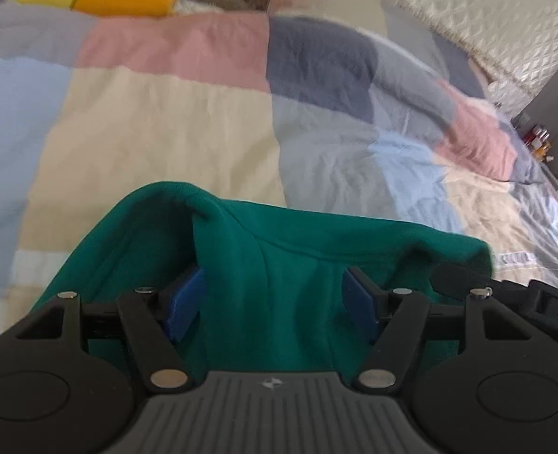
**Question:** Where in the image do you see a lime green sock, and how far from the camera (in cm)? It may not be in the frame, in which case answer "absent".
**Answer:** absent

